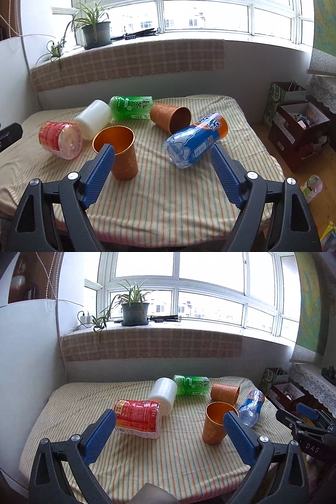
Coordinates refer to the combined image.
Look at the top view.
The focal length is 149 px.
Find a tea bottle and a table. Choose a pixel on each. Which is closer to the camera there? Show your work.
Tea bottle: at (132, 107), depth ≈ 38.8 cm
Table: at (156, 199), depth ≈ 20.8 cm
Comparison: 20.8 < 38.8
Closer to the camera: table
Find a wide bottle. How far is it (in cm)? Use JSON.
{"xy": [60, 139], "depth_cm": 24.9}
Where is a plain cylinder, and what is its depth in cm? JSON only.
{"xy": [93, 119], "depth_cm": 33.3}
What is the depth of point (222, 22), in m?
1.14
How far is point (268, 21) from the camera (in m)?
1.07
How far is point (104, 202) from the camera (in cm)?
20.1
